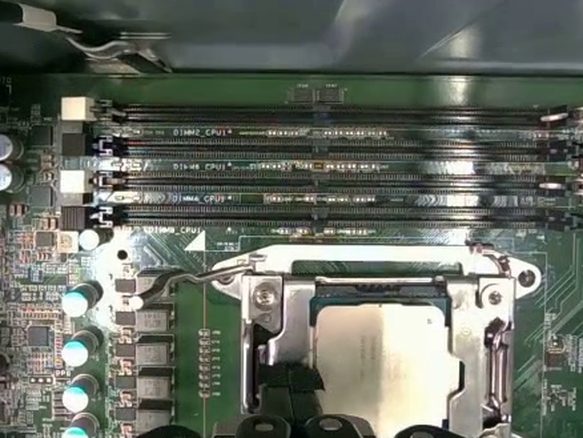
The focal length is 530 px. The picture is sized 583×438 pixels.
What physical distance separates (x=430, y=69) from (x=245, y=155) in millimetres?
63

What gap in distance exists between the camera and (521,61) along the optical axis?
0.515ft

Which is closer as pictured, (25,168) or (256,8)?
(256,8)

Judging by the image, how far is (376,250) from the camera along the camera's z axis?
0.549 feet

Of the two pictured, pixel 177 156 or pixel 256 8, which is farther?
pixel 177 156

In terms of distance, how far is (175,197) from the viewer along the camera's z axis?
162 mm

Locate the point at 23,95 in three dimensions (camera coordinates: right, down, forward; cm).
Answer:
(-8.4, -3.9, 15.8)

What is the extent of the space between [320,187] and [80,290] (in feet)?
0.263

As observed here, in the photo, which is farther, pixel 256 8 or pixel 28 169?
pixel 28 169

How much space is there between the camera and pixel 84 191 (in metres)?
0.144

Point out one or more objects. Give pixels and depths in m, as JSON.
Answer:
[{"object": "cpu", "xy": [384, 357], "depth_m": 0.164}]

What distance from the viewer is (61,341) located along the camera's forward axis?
0.165 meters

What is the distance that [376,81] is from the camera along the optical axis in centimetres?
16.4

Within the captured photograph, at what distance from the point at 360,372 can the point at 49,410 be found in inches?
3.90

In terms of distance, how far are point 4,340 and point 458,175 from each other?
0.152 metres

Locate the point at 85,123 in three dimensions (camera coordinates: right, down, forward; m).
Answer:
(-0.058, -0.027, 0.145)

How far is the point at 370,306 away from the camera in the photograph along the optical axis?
16.2 cm

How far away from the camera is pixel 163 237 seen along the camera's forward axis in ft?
0.539
